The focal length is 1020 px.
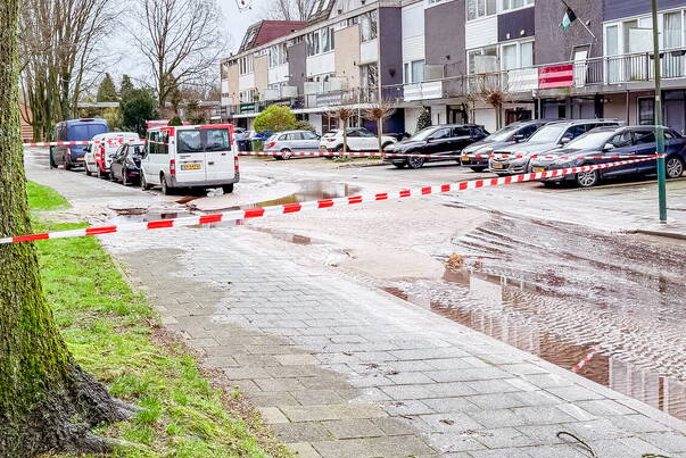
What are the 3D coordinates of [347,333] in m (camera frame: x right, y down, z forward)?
(0.04, 0.96, 9.30)

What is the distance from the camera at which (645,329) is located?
9.95 meters

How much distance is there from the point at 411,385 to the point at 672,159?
78.2 ft

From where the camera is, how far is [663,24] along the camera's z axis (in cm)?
3654

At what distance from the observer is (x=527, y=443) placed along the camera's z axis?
6.00m

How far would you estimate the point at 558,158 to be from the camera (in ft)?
94.1

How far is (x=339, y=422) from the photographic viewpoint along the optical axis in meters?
6.36

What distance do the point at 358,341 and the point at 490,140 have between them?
30001 millimetres

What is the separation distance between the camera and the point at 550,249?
635 inches

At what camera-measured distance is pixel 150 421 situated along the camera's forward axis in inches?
208

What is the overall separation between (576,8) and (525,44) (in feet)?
15.4

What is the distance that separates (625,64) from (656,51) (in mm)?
17342

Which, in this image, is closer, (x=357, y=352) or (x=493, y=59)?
(x=357, y=352)

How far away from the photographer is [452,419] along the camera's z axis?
6.46 meters

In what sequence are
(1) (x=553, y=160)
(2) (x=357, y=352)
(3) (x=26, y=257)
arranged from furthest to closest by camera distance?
1. (1) (x=553, y=160)
2. (2) (x=357, y=352)
3. (3) (x=26, y=257)

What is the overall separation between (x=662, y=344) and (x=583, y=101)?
33.2 meters

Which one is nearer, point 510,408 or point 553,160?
point 510,408

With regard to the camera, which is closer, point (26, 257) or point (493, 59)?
point (26, 257)

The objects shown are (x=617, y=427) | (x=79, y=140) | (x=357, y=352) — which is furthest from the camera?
(x=79, y=140)

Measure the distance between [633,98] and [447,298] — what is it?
28251 mm

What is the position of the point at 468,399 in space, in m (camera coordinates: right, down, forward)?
(0.86, 1.17, 6.97)

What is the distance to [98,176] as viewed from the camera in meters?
38.5

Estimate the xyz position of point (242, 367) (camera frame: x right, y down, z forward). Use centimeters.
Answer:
(-77, 107, 777)
